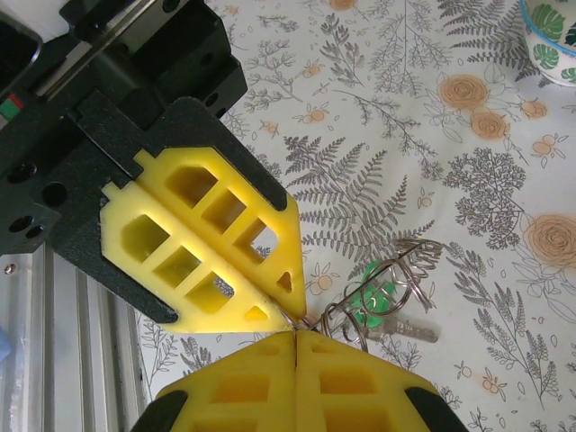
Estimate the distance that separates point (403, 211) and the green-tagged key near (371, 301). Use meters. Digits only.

0.075

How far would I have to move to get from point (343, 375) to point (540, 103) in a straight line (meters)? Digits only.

0.321

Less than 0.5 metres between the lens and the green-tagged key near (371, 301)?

yes

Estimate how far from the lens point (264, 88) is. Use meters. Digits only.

0.348

